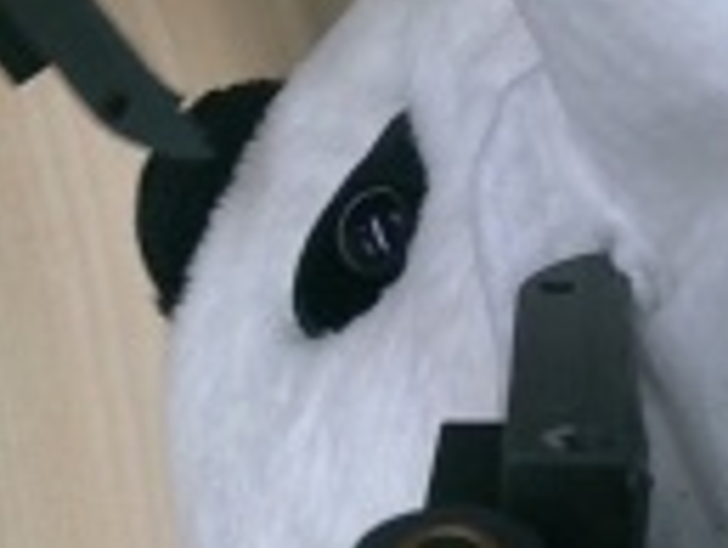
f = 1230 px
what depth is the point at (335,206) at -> Close to 12.9 cm.
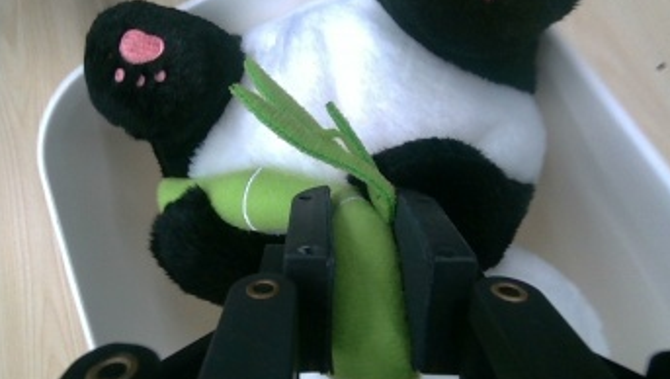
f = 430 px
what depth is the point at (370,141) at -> Close to 13.3 cm.
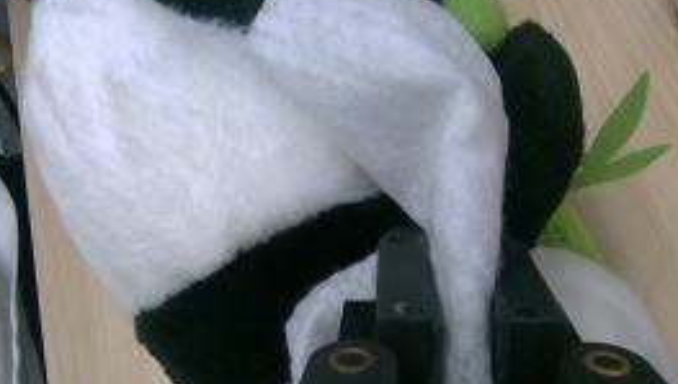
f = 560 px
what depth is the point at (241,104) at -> Close to 12.3 cm.
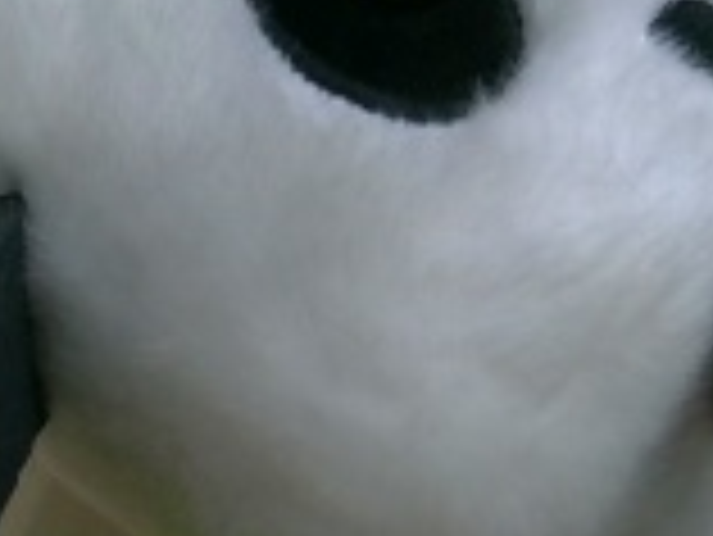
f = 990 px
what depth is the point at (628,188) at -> Close to 7.5 cm.
